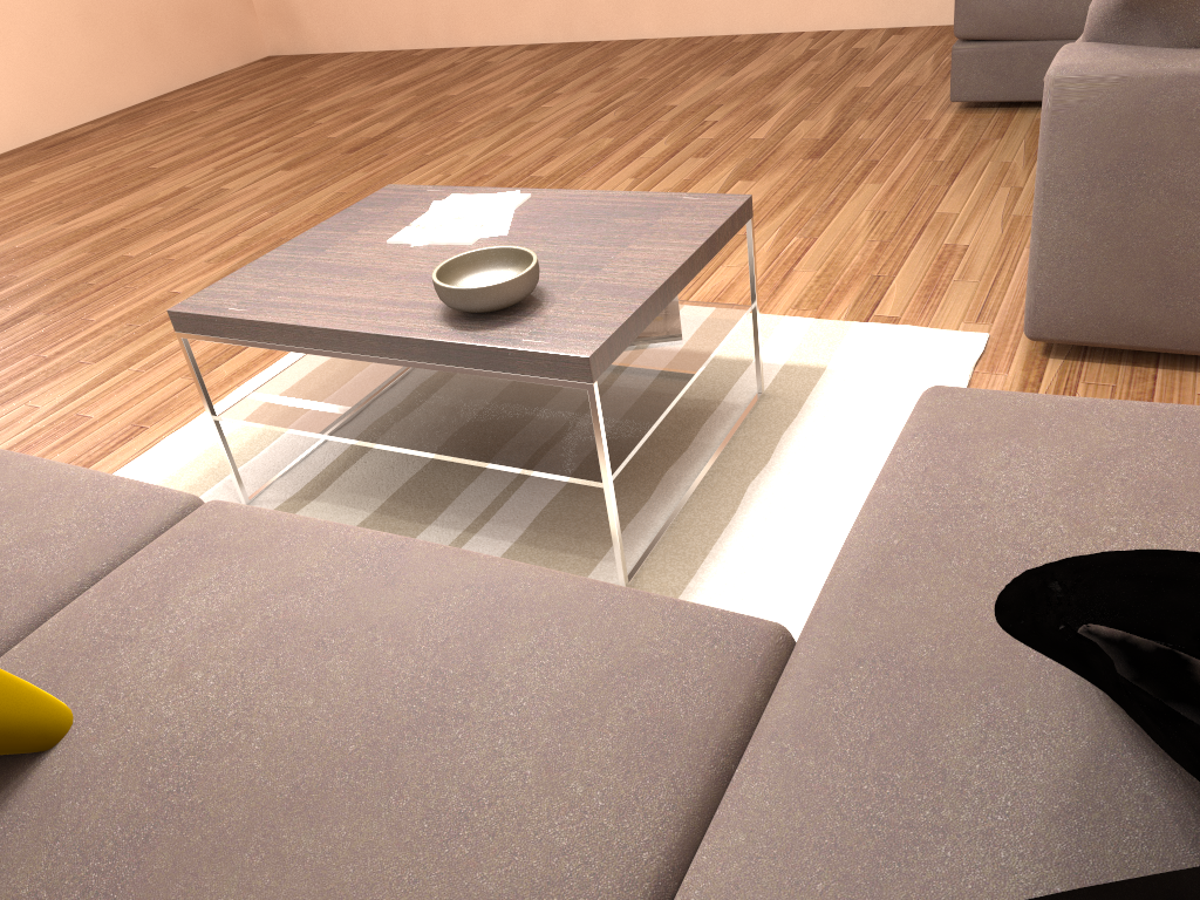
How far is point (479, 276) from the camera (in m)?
2.102
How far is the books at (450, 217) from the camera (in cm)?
264.7
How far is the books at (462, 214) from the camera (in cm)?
265.9
